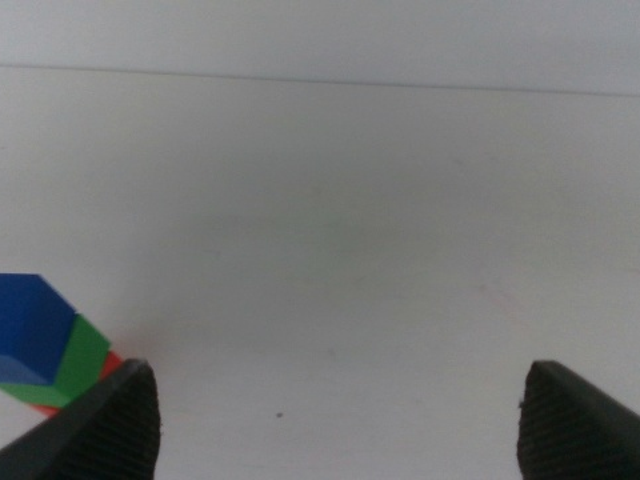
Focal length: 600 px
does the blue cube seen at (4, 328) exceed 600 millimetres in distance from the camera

no

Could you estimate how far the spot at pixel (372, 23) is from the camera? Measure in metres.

0.579 metres

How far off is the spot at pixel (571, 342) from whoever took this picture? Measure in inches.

18.2 inches

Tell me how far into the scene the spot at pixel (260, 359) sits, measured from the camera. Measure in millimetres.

478 millimetres

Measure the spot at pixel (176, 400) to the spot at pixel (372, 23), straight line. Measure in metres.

0.385 metres

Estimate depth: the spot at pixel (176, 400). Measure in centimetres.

46.4 centimetres

